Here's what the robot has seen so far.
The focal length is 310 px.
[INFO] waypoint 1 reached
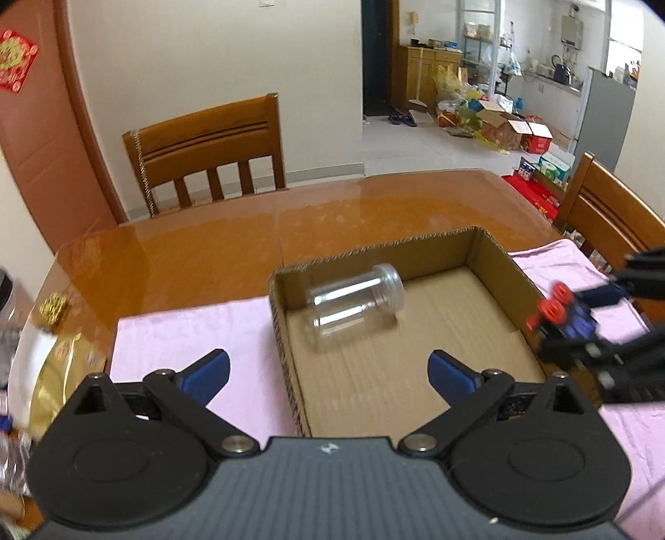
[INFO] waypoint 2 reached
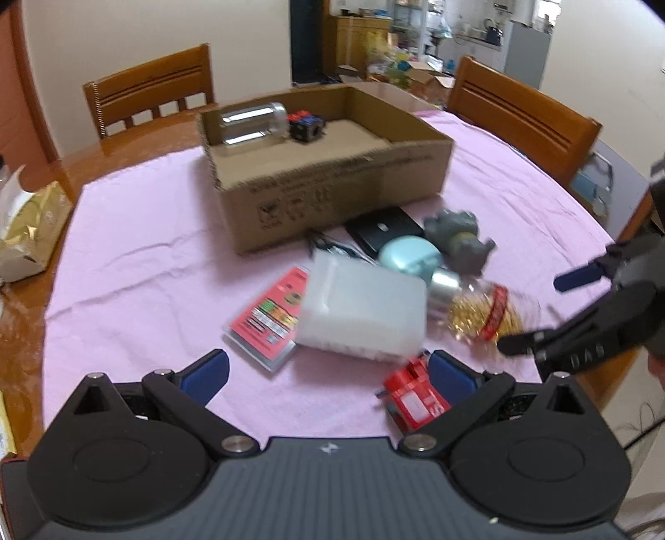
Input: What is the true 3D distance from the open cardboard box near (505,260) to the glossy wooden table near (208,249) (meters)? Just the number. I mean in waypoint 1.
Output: 0.397
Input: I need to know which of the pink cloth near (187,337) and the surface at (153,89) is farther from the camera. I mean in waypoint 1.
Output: surface at (153,89)
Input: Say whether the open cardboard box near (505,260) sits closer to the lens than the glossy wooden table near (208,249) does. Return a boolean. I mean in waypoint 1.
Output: True
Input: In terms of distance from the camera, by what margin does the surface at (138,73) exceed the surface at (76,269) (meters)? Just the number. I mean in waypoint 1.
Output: 0.847
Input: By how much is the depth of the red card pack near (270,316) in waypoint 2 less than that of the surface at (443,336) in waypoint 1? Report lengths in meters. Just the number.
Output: 0.075
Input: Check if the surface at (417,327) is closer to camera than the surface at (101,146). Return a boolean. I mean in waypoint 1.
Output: True
